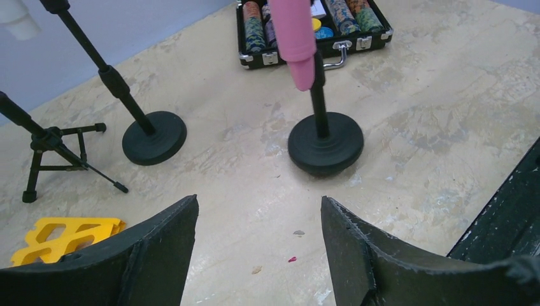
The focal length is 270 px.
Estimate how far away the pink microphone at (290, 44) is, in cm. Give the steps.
Real size ≈ 3.3 cm
Endpoints: (277, 46), (315, 41)
Size in the image = √((315 − 277)² + (46 − 41)²) = 38 px
Distance = focal length × real size / size in the image = 270 × 3.3 / 38 = 23.4 cm
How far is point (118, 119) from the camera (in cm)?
51.5
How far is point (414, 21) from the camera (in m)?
0.587
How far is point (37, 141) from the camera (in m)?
0.369
